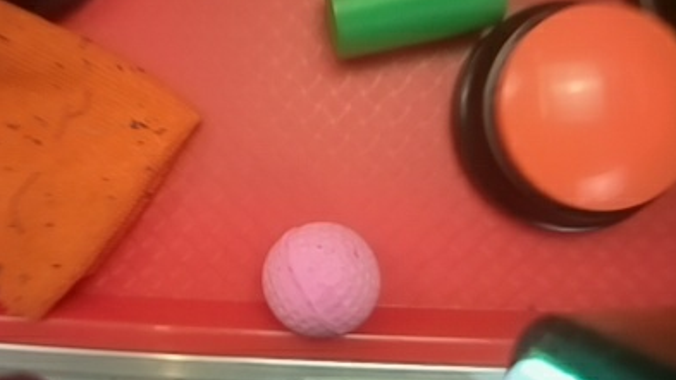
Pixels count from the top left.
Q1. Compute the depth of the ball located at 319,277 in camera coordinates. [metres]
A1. Estimated at 0.180 metres.

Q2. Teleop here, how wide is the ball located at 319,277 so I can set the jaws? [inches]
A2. Best guess: 1.5 inches.

